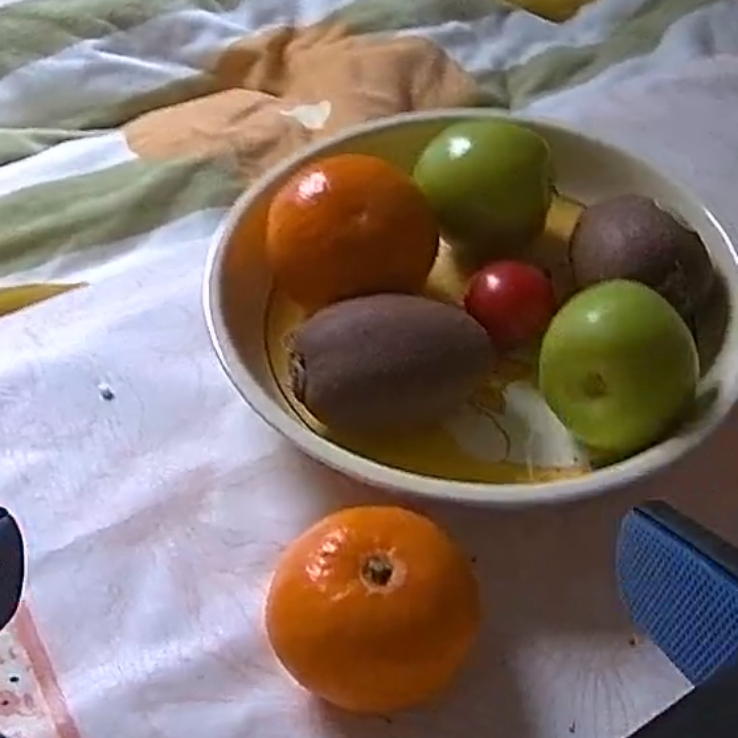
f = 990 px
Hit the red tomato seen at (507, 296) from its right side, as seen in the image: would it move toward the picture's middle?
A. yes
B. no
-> A.
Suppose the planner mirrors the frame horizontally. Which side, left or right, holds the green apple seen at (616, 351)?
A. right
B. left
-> B.
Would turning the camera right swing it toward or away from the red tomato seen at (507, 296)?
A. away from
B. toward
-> B.
